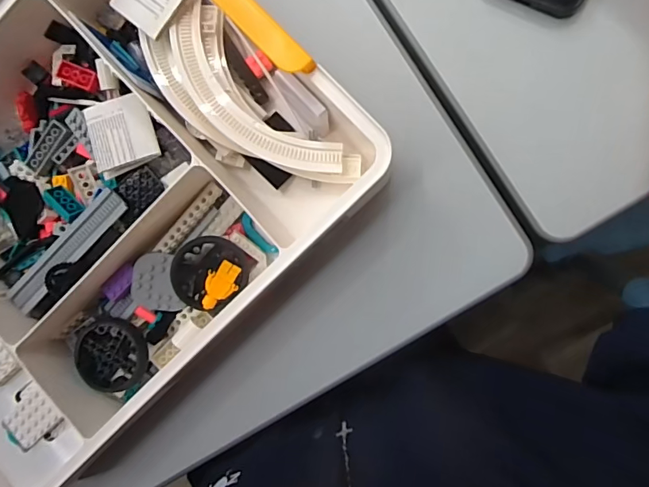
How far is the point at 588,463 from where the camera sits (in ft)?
0.836

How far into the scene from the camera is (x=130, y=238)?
33.8 centimetres

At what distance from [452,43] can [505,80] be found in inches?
2.06

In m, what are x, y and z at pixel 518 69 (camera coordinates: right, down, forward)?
(0.158, -0.142, 0.368)

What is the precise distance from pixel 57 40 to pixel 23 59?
32 mm

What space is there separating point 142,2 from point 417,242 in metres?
0.291

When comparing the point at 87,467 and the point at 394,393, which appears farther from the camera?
the point at 87,467

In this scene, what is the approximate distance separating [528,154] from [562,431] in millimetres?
212

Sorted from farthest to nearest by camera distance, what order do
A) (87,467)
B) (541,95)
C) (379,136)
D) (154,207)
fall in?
(87,467) → (541,95) → (154,207) → (379,136)

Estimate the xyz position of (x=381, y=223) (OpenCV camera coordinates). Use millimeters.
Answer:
(48, -17, 382)

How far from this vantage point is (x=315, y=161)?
1.171ft

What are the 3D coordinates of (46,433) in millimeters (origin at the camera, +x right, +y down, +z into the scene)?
(-219, 150, 357)

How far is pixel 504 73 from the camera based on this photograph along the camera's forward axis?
0.369 meters

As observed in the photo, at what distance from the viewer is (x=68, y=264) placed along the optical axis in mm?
371

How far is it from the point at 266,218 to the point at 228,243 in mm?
40

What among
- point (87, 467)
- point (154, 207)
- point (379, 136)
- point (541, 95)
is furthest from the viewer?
point (87, 467)

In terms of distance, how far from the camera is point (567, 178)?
1.194 feet

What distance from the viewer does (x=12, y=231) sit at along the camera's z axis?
0.407 m

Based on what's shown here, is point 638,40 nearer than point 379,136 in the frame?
No

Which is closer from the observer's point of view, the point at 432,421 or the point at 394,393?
the point at 432,421

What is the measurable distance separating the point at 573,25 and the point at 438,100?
0.386 feet

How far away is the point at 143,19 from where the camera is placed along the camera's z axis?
1.181 ft

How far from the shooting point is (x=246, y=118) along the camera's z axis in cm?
35.5
